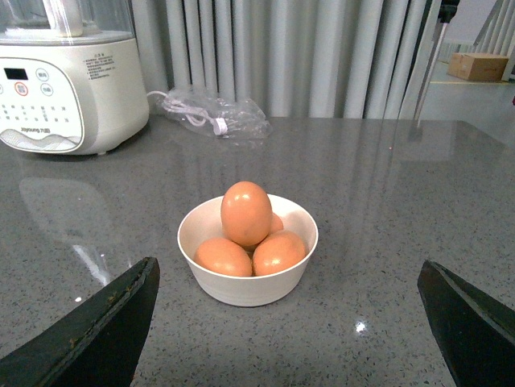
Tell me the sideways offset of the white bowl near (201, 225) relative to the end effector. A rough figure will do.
6 cm to the left
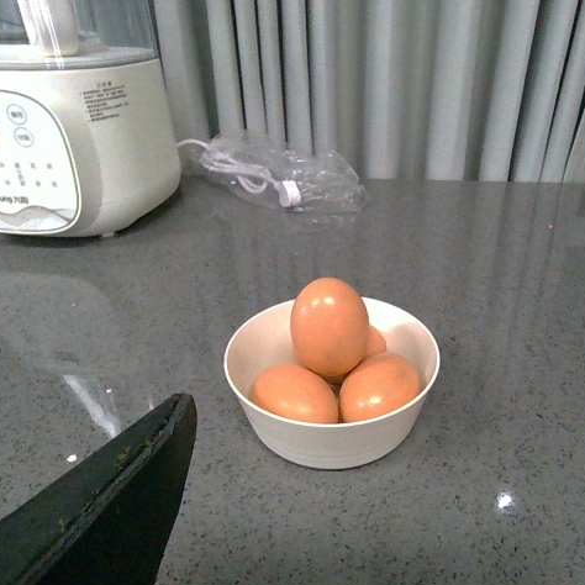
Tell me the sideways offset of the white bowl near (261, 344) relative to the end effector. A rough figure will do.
6 cm to the left
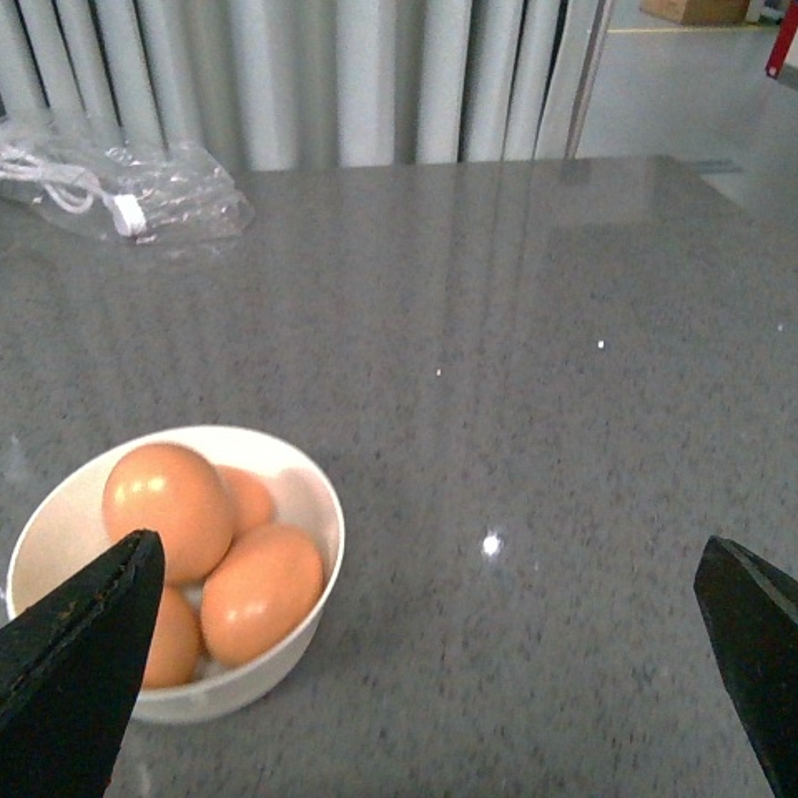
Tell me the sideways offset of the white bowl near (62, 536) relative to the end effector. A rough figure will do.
13 cm to the left
